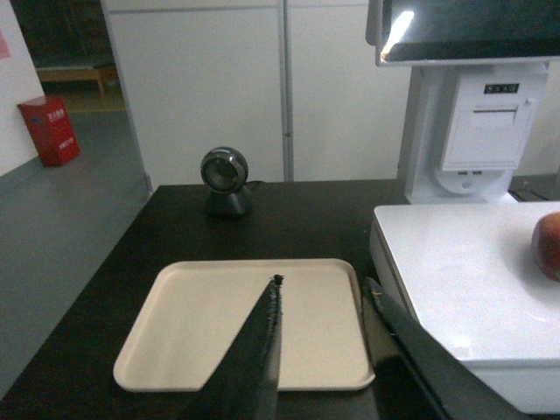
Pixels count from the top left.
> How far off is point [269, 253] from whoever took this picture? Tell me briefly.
Its depth is about 23.6 inches.
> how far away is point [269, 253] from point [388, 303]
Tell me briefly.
~20.6 inches
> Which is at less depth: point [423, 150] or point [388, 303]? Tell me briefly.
Point [388, 303], by the look of it.
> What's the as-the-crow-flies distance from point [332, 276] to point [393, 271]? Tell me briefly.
Roughly 4.9 inches.
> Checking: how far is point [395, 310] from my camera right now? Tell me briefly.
Close to 3.0 inches.
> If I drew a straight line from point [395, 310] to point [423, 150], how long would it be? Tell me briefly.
22.1 inches
